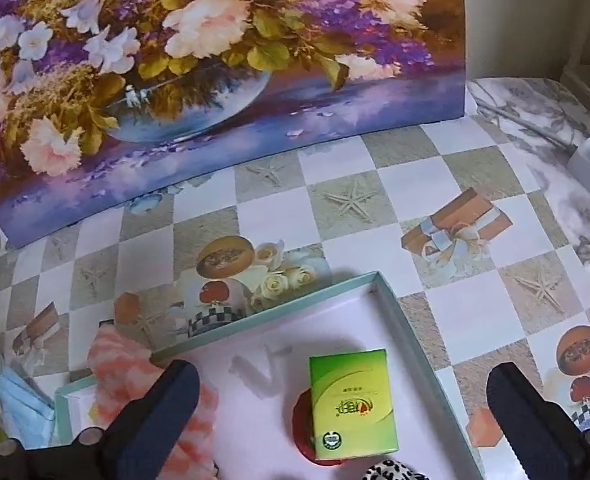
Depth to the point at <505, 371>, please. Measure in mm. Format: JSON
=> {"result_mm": 81}
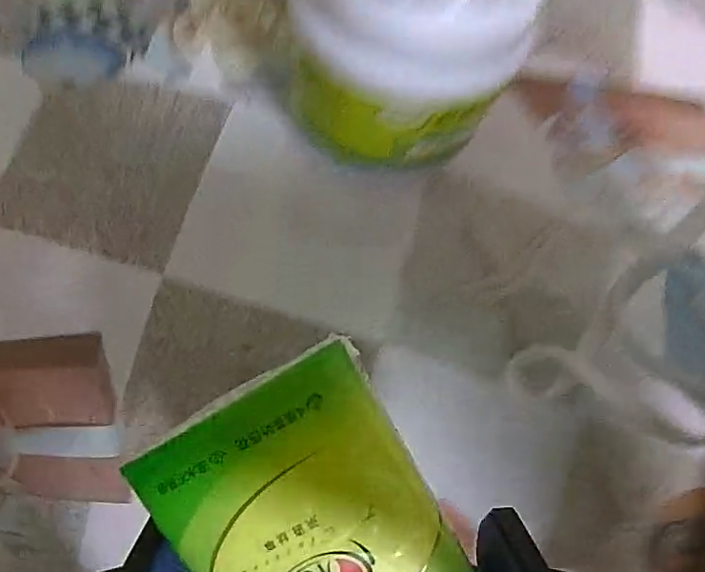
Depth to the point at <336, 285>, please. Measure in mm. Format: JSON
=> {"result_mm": 171}
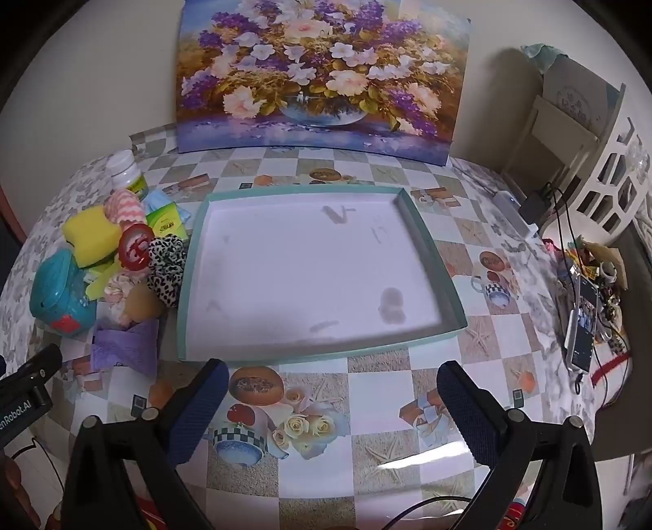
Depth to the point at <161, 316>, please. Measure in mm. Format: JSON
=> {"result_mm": 236}
